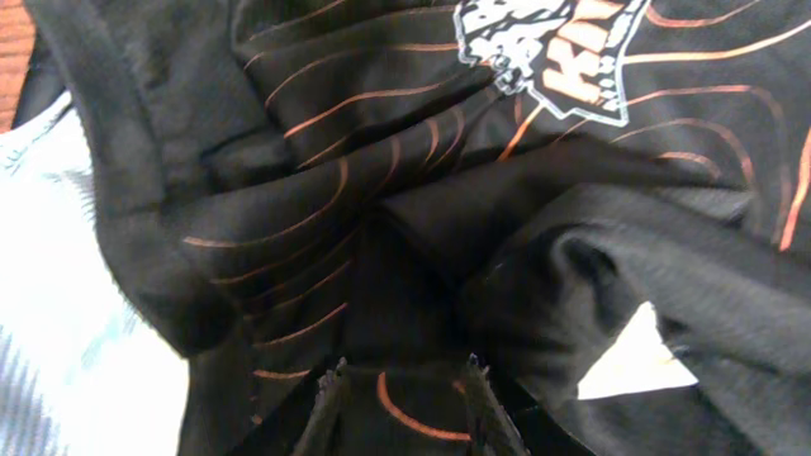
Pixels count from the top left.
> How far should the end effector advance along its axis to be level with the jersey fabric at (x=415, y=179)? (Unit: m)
Approximately 0.035 metres.
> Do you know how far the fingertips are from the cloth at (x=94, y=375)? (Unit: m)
Approximately 0.078 metres.
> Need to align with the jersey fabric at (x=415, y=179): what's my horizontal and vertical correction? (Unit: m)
Right: 0.002 metres / up: 0.035 metres.
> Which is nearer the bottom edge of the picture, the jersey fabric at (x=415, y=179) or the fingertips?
The fingertips.
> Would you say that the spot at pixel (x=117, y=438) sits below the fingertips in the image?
Yes.
